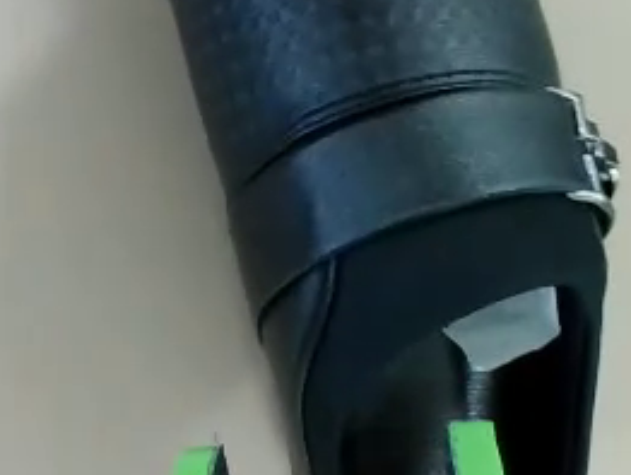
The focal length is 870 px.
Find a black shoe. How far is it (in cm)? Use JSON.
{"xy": [415, 179], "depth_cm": 15.6}
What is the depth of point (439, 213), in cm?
15.6
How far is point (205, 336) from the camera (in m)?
0.244
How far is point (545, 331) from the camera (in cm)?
18.0
